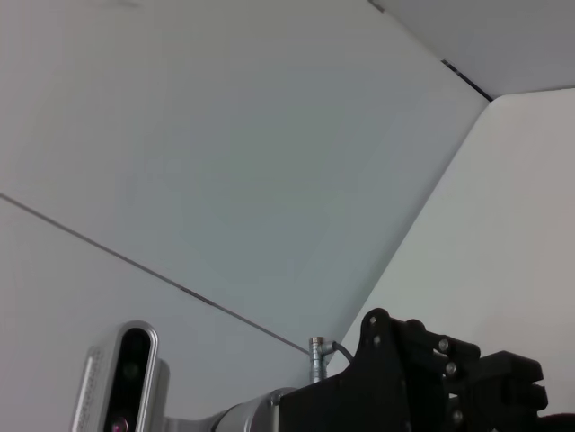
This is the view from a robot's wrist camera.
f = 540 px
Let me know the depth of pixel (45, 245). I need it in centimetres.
Approx. 54.7 centimetres

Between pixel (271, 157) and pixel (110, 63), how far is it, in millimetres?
Approx. 196 millimetres

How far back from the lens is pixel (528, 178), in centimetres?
Approx. 58.1 centimetres

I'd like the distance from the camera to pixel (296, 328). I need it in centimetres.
Approx. 67.6 centimetres

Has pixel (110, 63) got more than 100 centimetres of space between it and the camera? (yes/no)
No

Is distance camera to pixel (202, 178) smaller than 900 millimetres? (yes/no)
Yes

